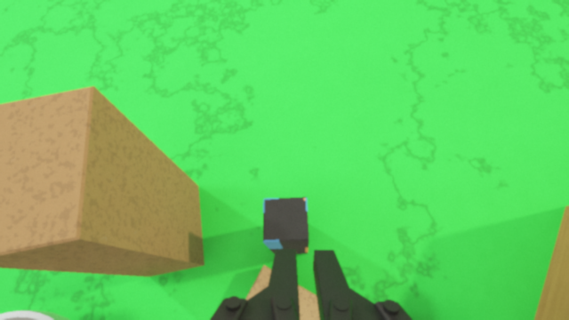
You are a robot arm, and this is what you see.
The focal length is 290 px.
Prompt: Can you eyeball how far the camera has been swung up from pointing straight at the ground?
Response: 24 degrees

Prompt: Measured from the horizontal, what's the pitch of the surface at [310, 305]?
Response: 0 degrees

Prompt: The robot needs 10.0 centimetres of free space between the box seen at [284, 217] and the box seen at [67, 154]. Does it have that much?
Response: no

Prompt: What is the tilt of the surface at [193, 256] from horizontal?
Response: 90 degrees

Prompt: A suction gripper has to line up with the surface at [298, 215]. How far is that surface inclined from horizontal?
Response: 0 degrees

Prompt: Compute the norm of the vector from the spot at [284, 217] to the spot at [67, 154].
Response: 9.5 centimetres

